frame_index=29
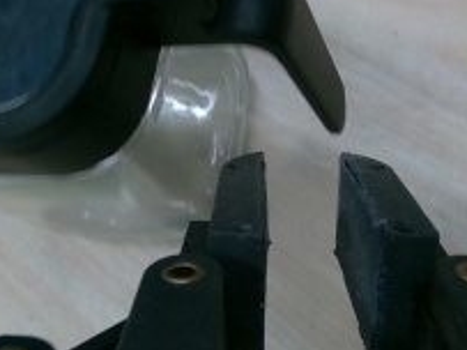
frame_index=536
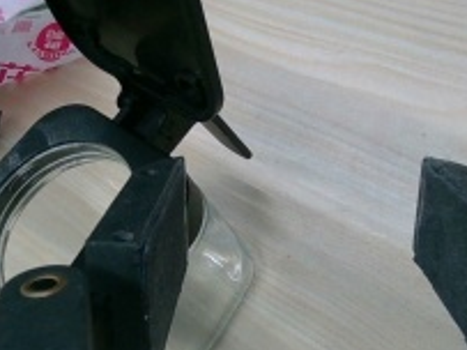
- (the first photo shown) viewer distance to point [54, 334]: 16cm
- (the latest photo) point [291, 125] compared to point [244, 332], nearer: point [244, 332]
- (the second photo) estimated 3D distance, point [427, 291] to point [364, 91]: 10cm
